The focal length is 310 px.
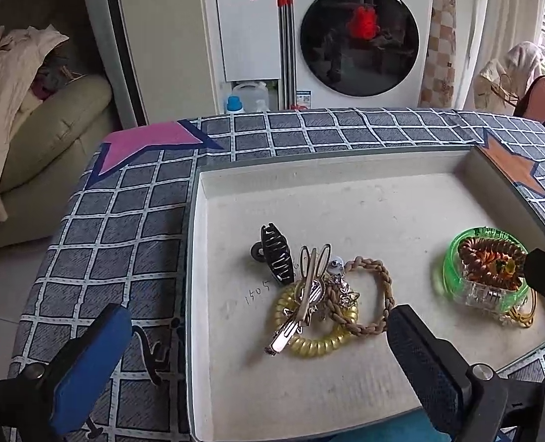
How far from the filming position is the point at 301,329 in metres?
0.175

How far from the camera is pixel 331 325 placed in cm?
18.0

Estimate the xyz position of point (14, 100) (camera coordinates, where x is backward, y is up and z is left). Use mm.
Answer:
(-602, 353, 745)

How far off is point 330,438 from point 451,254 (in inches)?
5.94

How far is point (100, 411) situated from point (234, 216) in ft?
0.606

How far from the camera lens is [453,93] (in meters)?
1.202

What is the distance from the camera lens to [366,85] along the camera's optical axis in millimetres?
1154

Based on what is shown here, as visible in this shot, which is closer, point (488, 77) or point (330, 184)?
point (330, 184)

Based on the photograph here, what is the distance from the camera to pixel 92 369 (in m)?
0.072

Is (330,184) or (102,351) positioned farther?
(330,184)

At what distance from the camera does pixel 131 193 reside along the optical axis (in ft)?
0.960

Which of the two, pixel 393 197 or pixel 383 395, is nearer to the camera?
pixel 383 395

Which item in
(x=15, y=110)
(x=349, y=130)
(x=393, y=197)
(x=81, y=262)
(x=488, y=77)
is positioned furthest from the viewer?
(x=488, y=77)

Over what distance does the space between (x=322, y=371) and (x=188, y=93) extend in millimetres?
951

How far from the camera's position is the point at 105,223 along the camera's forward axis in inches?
10.34

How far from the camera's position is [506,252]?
179 millimetres

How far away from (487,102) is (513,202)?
2.976 ft

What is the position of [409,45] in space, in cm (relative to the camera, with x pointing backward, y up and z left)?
(-102.1, 71.4, -57.4)

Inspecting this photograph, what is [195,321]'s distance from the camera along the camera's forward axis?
16.8cm

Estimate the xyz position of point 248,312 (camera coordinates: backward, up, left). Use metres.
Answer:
(-0.194, -0.059, 0.015)

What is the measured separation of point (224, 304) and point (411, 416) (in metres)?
0.141

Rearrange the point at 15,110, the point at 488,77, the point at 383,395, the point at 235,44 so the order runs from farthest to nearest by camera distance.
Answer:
1. the point at 235,44
2. the point at 488,77
3. the point at 15,110
4. the point at 383,395

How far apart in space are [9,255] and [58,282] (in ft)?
3.691
